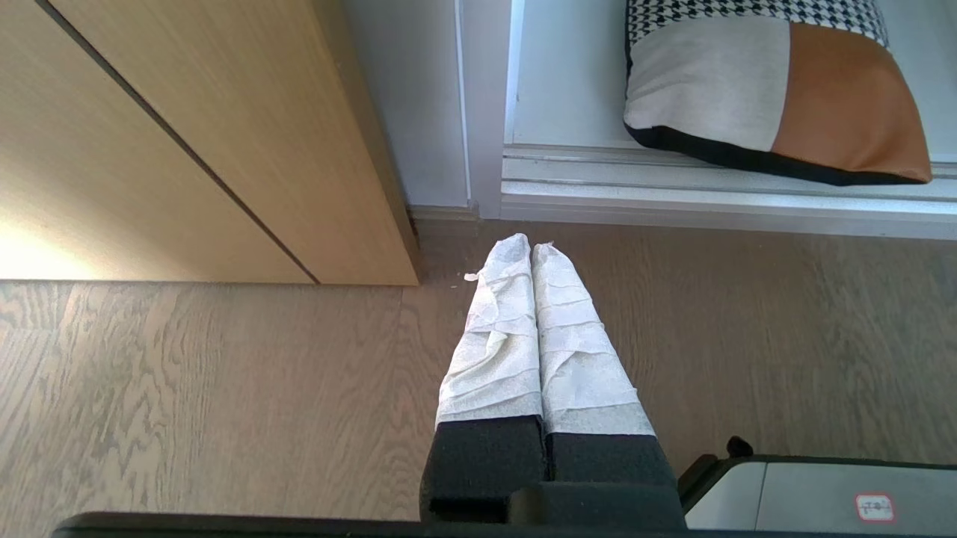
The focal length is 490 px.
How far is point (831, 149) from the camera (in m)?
0.646
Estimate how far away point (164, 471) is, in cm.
65.8
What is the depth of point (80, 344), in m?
0.708
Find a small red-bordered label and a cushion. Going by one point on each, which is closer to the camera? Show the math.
Small red-bordered label: at (875, 506), depth ≈ 42.1 cm
Cushion: at (768, 92), depth ≈ 63.8 cm
Comparison: 42.1 < 63.8
Answer: small red-bordered label
